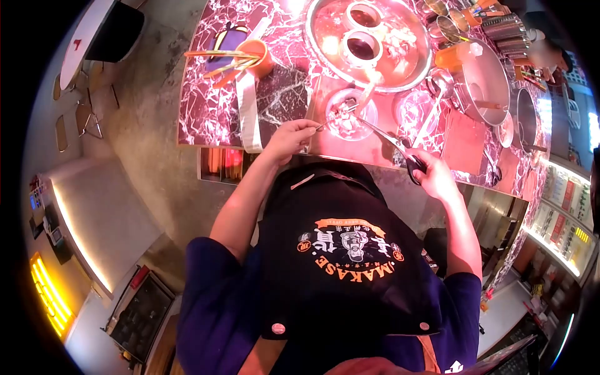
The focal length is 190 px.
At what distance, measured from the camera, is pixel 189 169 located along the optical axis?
1.260m

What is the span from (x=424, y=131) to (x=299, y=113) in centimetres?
41.3

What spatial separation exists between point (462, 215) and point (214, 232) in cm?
52.3

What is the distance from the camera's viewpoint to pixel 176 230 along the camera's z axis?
134.3 centimetres

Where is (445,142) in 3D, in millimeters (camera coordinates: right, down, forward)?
(479, -178, 570)

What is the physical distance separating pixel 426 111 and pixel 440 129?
0.298ft

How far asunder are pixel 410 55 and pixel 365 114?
342 mm

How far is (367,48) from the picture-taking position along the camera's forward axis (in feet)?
1.629

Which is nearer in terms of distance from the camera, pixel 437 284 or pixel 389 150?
pixel 437 284

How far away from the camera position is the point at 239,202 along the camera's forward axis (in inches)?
14.21

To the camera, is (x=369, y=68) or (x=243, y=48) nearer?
(x=243, y=48)

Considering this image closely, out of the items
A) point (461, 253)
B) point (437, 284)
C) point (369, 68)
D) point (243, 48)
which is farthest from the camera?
point (369, 68)

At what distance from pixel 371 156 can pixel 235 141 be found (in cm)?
41.6

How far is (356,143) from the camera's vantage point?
0.556 metres

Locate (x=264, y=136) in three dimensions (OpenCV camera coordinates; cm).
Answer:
(-14.7, -15.7, 52.4)

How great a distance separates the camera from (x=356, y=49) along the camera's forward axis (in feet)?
1.629

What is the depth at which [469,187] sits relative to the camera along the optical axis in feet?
5.064

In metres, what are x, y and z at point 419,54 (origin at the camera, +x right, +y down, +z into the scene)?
(0.387, -0.508, 0.497)

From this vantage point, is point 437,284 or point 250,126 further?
point 250,126

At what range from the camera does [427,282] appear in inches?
9.04

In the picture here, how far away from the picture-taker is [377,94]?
0.506 m

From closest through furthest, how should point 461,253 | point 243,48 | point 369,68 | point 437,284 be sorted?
point 437,284, point 461,253, point 243,48, point 369,68

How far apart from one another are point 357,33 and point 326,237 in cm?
63.2
